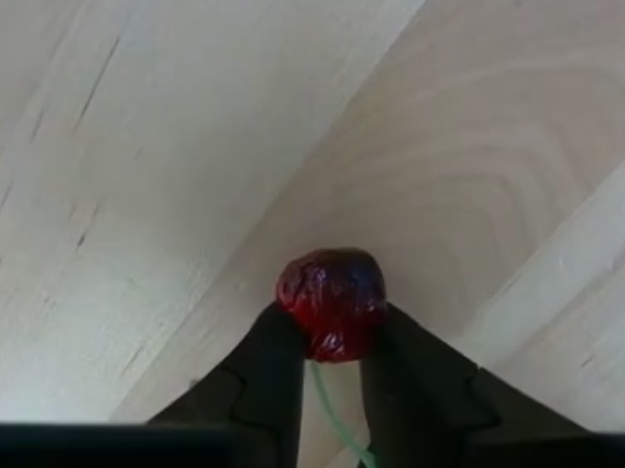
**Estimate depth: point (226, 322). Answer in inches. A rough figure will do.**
around 5 in

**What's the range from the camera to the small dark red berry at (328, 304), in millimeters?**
around 99 mm

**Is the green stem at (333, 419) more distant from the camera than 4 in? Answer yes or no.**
yes

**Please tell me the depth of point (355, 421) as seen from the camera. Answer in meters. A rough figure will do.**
around 0.13 m

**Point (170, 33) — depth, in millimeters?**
around 105 mm

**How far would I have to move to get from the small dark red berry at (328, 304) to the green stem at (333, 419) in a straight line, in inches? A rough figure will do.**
around 2 in

